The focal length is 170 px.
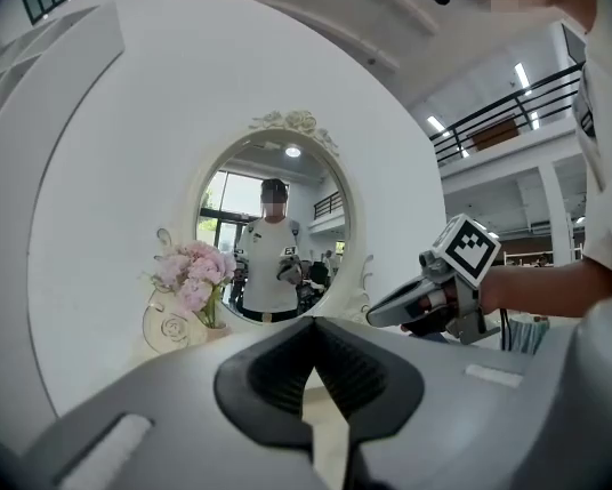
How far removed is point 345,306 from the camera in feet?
1.629

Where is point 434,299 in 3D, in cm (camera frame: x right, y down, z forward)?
(16.0, 7.0, 18.1)

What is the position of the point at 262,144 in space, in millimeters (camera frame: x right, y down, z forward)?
(-132, -298, 458)

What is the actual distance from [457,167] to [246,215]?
9.985 feet

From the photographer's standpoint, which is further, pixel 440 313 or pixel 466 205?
pixel 466 205

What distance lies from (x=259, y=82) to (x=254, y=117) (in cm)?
16.9

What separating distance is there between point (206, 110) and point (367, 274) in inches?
27.15

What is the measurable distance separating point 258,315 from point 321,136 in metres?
0.568

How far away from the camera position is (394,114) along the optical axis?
2.426 feet

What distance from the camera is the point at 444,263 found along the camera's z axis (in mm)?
178

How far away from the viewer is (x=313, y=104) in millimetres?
499

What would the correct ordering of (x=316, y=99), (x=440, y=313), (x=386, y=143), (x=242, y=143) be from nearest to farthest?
(x=440, y=313)
(x=242, y=143)
(x=316, y=99)
(x=386, y=143)

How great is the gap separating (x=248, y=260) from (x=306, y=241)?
183 millimetres

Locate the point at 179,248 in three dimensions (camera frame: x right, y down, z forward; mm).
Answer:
(-217, 8, 260)

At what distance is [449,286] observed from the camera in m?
0.172

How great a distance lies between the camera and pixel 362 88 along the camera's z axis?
0.645 metres

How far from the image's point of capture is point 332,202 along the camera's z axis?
548 millimetres

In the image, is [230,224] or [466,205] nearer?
[230,224]

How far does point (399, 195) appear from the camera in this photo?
25.62 inches

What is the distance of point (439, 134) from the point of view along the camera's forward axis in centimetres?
228.4

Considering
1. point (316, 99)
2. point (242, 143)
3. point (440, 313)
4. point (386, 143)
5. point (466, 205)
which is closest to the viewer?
point (440, 313)

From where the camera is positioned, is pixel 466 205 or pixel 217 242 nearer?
pixel 217 242

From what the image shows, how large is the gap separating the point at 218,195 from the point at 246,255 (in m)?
0.178
